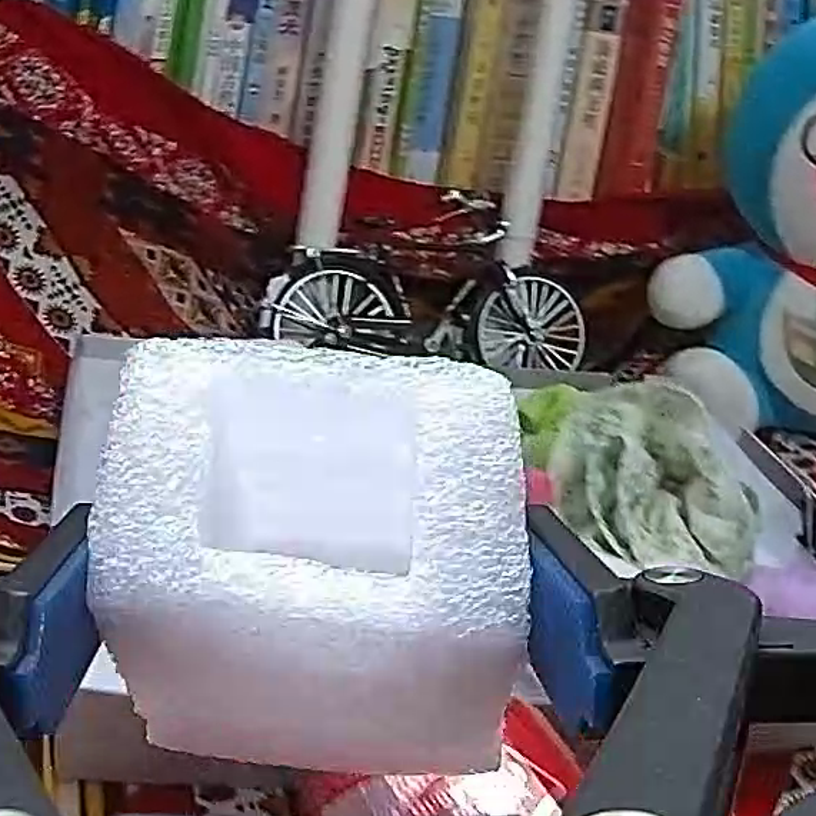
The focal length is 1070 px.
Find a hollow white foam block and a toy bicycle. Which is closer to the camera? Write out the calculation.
Hollow white foam block: pixel (305, 533), depth ≈ 12.7 cm
Toy bicycle: pixel (336, 295), depth ≈ 52.6 cm
Compare the depths: 12.7 < 52.6
Answer: hollow white foam block
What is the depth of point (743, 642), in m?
0.087
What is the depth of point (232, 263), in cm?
55.6
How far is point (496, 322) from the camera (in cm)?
55.2
